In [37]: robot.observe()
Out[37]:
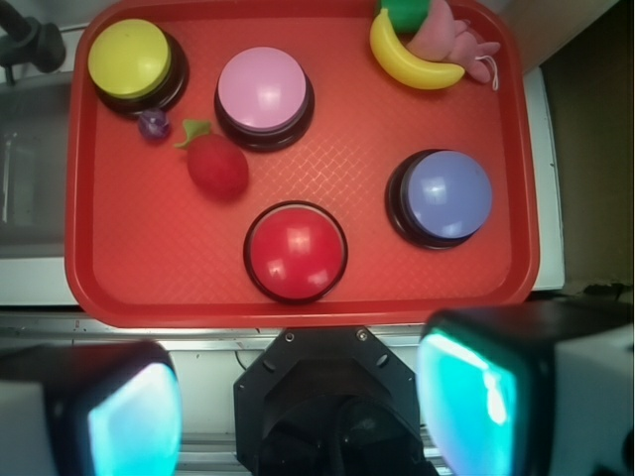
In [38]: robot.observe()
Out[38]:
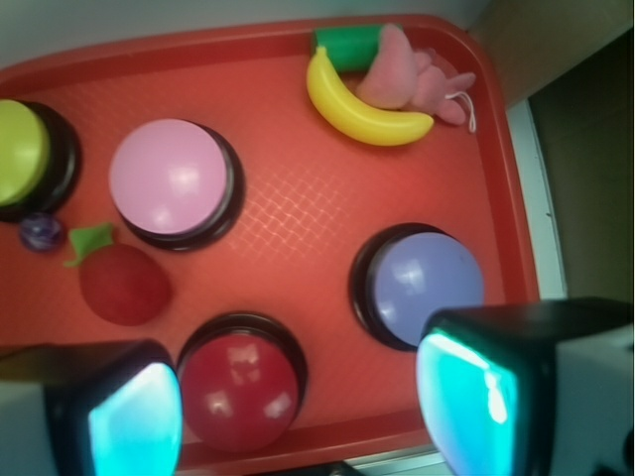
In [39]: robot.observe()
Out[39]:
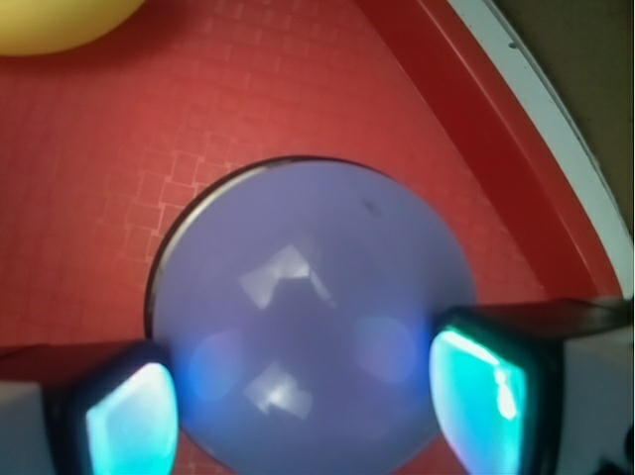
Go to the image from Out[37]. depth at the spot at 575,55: 271 millimetres.
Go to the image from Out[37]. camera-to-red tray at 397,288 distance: 290 millimetres.
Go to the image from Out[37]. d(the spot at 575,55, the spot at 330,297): 322 millimetres.
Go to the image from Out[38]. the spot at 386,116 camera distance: 215 millimetres.
